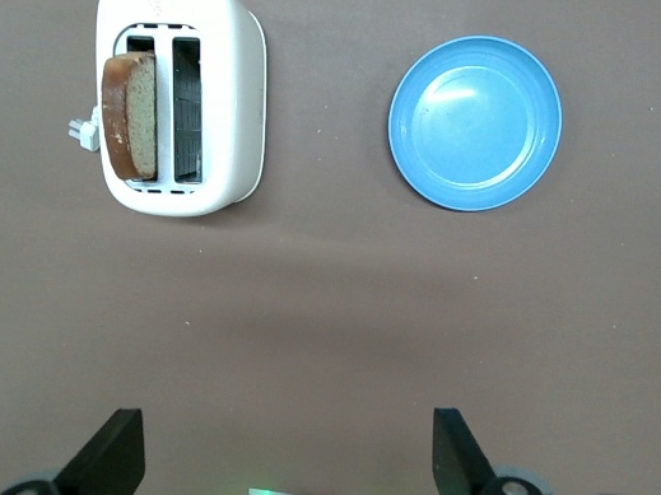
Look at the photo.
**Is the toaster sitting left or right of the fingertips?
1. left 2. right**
1. left

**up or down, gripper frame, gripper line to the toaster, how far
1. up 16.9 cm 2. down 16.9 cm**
1. up 16.9 cm

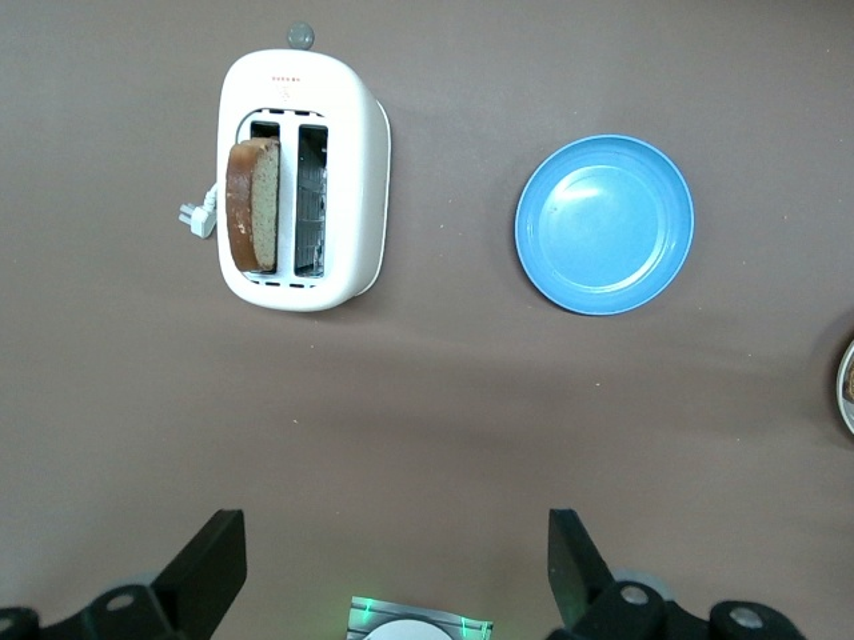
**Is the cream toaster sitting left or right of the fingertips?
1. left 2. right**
1. left

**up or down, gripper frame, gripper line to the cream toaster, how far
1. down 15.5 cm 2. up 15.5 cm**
2. up 15.5 cm

